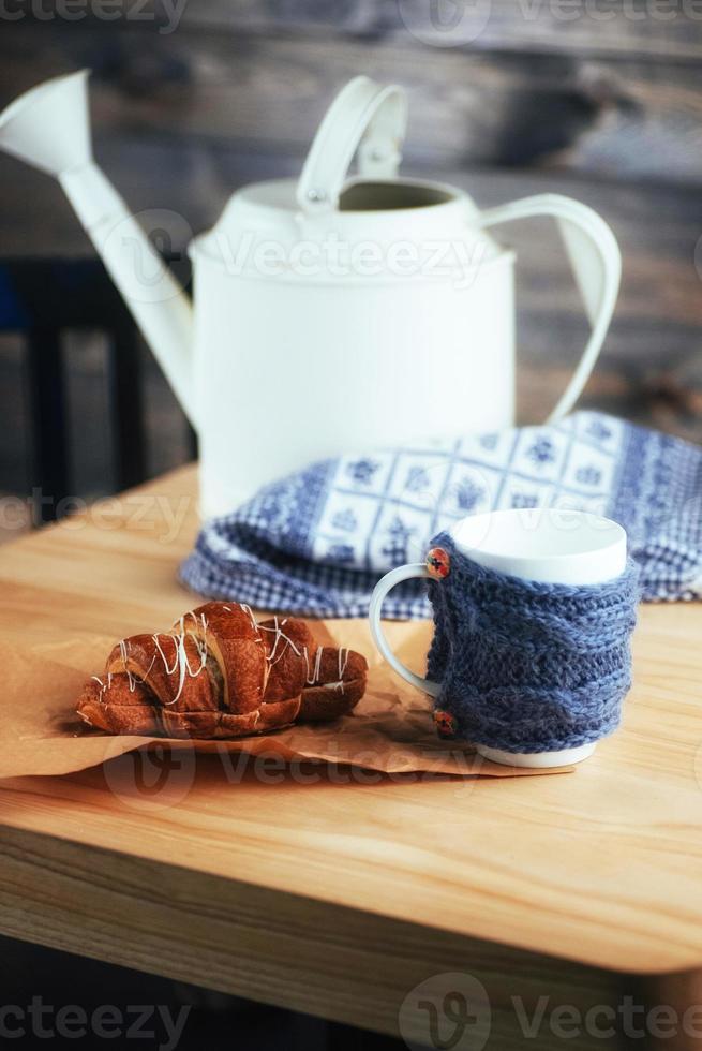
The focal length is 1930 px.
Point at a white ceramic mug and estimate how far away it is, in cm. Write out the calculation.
Position in the image: (525, 561)
Opposite edges: (431, 694), (574, 512)
Size in the image = sqrt((574 - 431)^2 + (694 - 512)^2) = 231 px
True size: about 10.9 cm
Distance = focal length * true size / size in the image = 1930 * 10.9 / 231 = 91.1 cm
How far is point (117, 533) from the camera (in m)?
1.232
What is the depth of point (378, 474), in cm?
112.9
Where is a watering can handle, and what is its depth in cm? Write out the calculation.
Position in the image: (585, 270)
Opposite edges: (559, 195), (577, 399)
Size in the image = sqrt((577 - 559)^2 + (399 - 195)^2) = 205 px
True size: about 12.0 cm
Distance = focal length * true size / size in the image = 1930 * 12.0 / 205 = 113.0 cm
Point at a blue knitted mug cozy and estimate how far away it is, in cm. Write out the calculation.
Position in the image: (526, 655)
Opposite edges: (434, 625), (627, 687)
Size in the image = sqrt((627 - 434)^2 + (687 - 625)^2) = 203 px
True size: about 9.2 cm
Distance = focal length * true size / size in the image = 1930 * 9.2 / 203 = 87.5 cm
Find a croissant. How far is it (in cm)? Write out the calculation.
Position in the image: (221, 677)
Opposite edges: (81, 692), (367, 666)
Size in the image = sqrt((367 - 81)^2 + (692 - 666)^2) = 287 px
True size: about 13.4 cm
Distance = focal length * true size / size in the image = 1930 * 13.4 / 287 = 90.1 cm
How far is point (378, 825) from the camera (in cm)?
86.1
